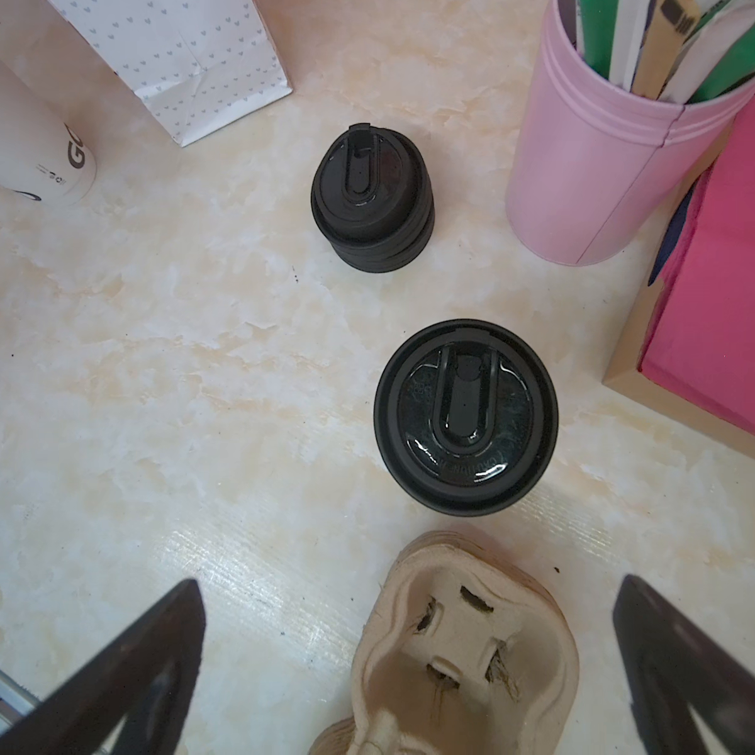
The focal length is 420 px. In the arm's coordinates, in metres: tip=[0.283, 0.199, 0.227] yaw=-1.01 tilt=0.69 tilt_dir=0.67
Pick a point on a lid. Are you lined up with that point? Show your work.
Lid: at (466, 397)
Where the gripper would land if lowered straight down: (432, 512)
Error right in the image ≈ 0.019 m
Error up in the image ≈ 0.059 m
Image right, in the arm's axes = (cos(yaw), sin(yaw)) = (cos(-1.01), sin(-1.01)) = (0.532, -0.847)
Image up, in the arm's axes = (-sin(yaw), cos(yaw)) = (0.847, 0.532)
Move = error right × image right + error up × image up = 0.019 × (0.532, -0.847) + 0.059 × (0.847, 0.532) = (0.060, 0.015) m
New position = tip + move = (0.283, 0.199) + (0.060, 0.015) = (0.343, 0.214) m
Length of the move = √(0.060² + 0.015²) = 0.062 m
Lined up (within 0.02 m)? 0.062 ≥ 0.02, so no
